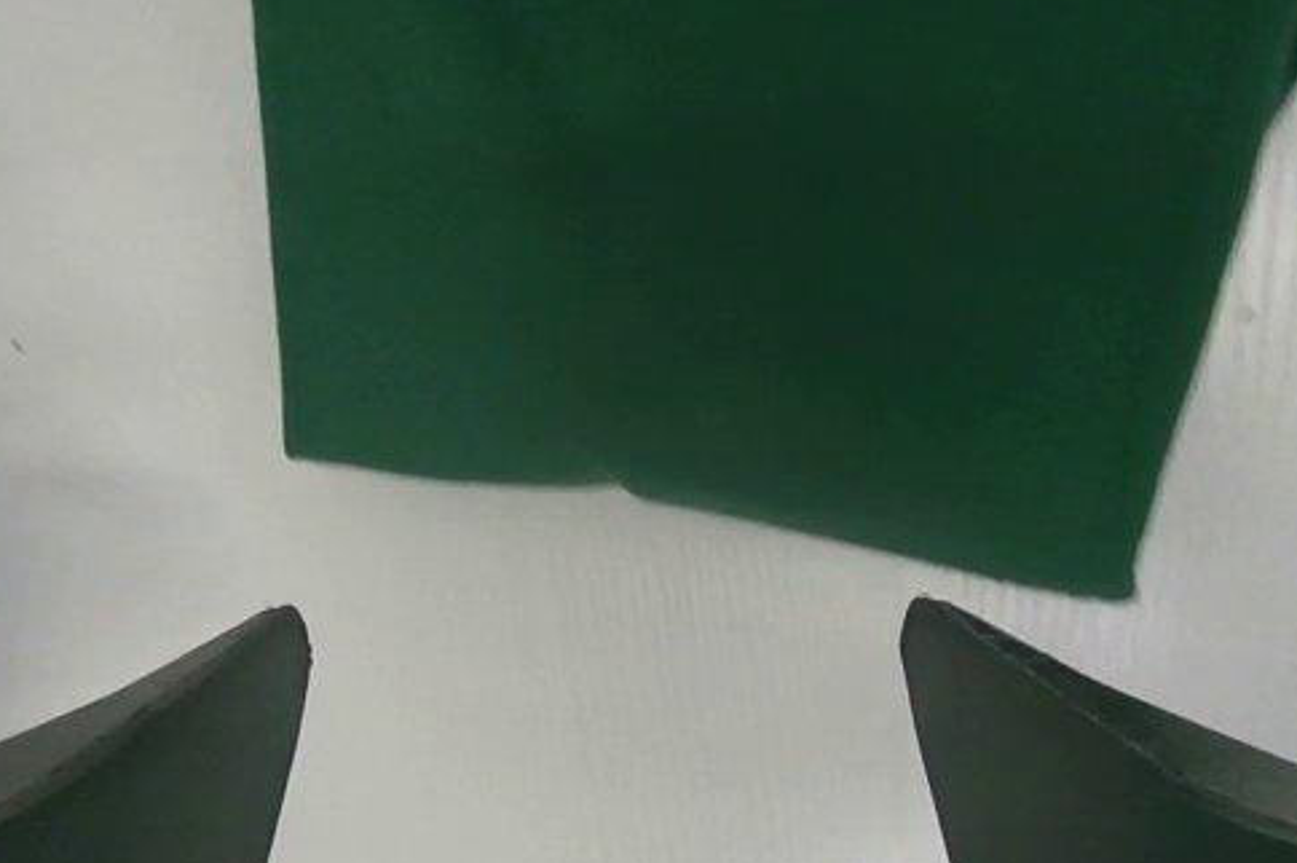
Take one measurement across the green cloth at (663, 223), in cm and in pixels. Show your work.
Physical size ≈ 22.8 cm
Endpoints: (274, 223), (1236, 223)
Size in the image = 1236 - 274 = 962 px
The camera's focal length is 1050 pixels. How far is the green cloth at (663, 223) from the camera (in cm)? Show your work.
Distance = focal length × physical size / size in the image = 1050 × 22.8 / 962 = 24.9 cm
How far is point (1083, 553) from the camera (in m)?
0.247
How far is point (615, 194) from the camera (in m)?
0.247
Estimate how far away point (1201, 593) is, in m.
0.265
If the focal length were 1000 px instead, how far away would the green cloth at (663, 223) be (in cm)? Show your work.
Distance = focal length × physical size / size in the image = 1000 × 22.8 / 962 = 23.7 cm
